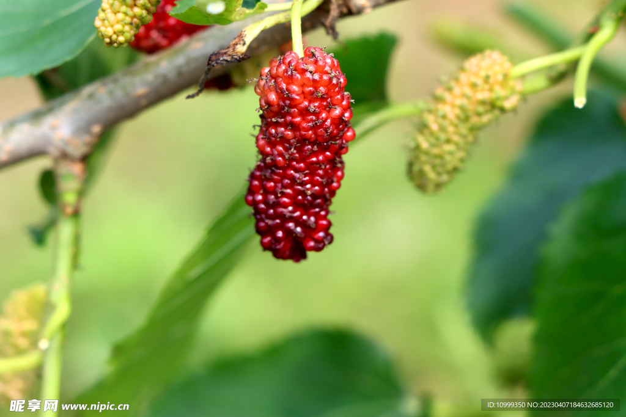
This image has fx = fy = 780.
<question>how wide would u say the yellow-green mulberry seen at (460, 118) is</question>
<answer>0.4 inches.</answer>
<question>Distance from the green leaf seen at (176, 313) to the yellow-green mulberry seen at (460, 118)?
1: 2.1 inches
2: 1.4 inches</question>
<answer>1</answer>
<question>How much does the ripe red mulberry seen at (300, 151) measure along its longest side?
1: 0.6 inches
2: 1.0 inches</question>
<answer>2</answer>
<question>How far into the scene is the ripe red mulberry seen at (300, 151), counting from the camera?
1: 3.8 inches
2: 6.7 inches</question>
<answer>1</answer>
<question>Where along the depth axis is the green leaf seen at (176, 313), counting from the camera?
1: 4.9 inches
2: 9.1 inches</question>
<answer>1</answer>
